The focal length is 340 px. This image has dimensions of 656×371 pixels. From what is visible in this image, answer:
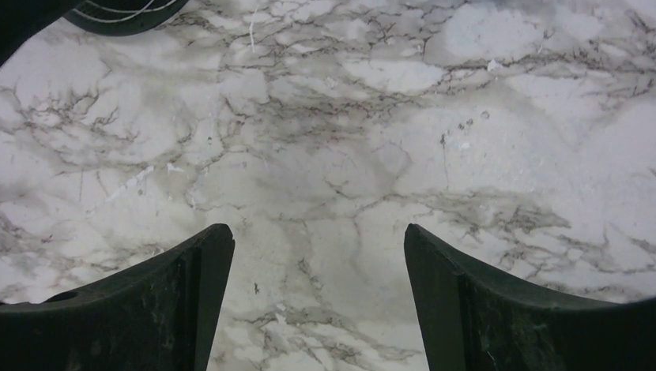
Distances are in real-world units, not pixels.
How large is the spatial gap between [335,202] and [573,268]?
7.19 inches

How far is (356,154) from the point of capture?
275 mm

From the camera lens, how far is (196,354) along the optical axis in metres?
0.11

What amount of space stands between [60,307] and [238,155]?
0.24m

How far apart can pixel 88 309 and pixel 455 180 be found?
0.806ft

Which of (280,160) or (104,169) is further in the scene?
(104,169)

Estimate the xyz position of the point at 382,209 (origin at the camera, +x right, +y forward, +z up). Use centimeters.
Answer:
(4.3, 27.2, -1.9)

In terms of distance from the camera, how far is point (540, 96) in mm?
249

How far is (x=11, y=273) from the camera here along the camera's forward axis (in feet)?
1.12

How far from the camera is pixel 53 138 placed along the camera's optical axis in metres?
0.33

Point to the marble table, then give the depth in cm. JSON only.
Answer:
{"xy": [465, 116], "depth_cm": 25.9}

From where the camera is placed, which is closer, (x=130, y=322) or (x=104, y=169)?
(x=130, y=322)

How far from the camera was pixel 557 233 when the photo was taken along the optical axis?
24.9cm

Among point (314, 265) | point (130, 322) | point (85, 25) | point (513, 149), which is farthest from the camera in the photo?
point (85, 25)

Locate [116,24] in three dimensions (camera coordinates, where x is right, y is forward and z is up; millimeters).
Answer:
(-190, 307, 145)

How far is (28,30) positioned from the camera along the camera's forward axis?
0.12m

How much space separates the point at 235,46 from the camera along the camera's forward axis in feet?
0.96

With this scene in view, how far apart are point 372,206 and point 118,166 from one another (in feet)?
0.78
